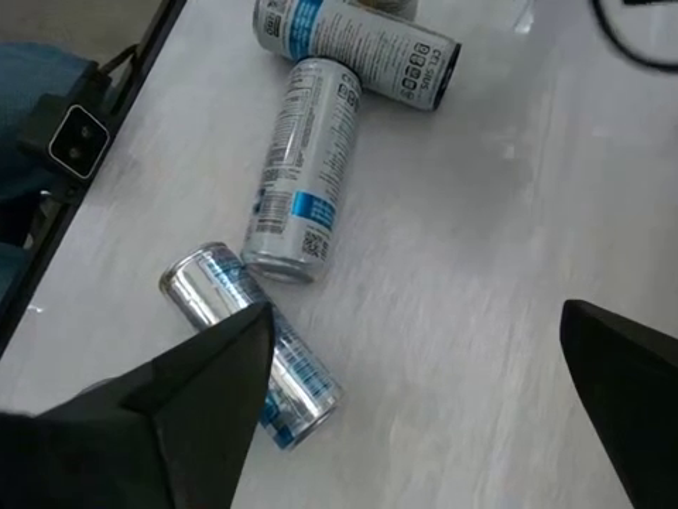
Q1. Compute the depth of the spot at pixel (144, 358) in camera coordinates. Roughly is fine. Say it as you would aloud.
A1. thirty-four centimetres

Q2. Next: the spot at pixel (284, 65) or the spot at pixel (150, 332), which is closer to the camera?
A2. the spot at pixel (150, 332)

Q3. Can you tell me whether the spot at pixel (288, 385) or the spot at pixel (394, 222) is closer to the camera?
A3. the spot at pixel (288, 385)

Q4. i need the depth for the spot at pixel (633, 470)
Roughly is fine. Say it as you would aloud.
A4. eight centimetres

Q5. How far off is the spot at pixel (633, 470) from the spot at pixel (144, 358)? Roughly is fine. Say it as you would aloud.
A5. thirty-two centimetres

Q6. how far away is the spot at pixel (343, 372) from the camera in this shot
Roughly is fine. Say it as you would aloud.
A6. thirty-three centimetres

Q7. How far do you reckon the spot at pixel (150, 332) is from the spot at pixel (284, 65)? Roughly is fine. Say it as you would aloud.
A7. twenty-four centimetres

